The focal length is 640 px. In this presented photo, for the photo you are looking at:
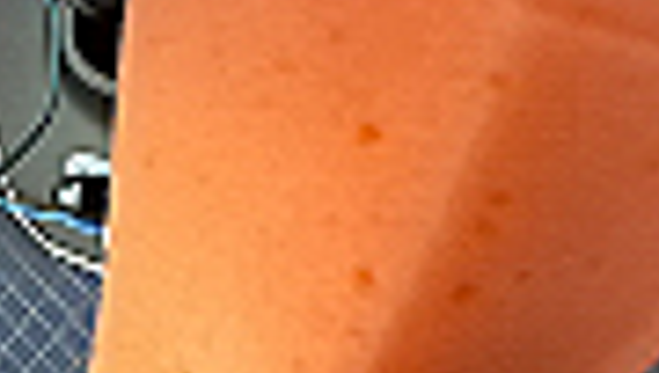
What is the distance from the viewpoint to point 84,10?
401mm

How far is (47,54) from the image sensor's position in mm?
449

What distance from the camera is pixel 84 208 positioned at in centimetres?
44.3

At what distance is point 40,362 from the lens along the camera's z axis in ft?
3.094

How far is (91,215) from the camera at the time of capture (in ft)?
1.467

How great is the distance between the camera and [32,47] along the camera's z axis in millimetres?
452

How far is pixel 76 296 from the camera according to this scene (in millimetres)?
890

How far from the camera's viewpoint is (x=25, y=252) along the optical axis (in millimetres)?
892

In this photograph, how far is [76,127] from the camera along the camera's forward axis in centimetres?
45.0
